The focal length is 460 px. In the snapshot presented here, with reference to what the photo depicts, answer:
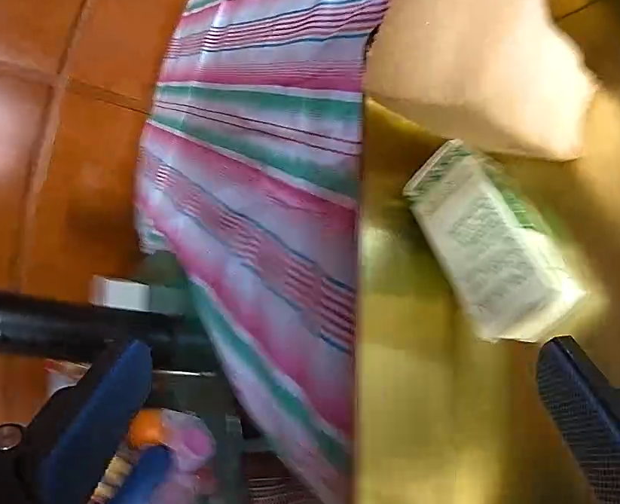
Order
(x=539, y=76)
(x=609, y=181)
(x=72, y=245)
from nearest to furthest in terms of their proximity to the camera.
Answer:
(x=539, y=76)
(x=609, y=181)
(x=72, y=245)

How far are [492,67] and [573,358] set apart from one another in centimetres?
8.4

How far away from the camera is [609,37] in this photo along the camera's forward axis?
141 mm

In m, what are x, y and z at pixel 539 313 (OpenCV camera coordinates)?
(0.071, 0.021, 0.132)

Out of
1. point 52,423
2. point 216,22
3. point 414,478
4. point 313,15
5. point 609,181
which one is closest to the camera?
point 52,423

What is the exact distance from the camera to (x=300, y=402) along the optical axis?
267 millimetres

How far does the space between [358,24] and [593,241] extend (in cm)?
21.2

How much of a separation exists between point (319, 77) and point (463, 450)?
251 millimetres

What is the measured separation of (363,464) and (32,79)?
741mm

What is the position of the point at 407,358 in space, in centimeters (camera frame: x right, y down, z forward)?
(3.7, 4.2, 17.4)

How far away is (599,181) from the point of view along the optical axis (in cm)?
14.4

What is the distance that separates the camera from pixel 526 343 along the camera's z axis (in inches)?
6.38

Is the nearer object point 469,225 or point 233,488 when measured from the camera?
point 469,225

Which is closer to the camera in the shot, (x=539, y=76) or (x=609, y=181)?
(x=539, y=76)

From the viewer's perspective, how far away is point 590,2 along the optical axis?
0.477 feet

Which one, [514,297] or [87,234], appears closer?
[514,297]

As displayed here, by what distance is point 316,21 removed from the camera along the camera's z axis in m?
0.320

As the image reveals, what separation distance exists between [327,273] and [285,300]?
42 millimetres

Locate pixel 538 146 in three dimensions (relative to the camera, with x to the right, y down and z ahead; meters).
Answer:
(0.078, -0.035, 0.142)

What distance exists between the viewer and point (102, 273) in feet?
2.537

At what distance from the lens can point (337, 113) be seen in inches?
11.19

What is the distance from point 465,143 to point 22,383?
87.8cm

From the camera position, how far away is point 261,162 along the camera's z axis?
35.1cm
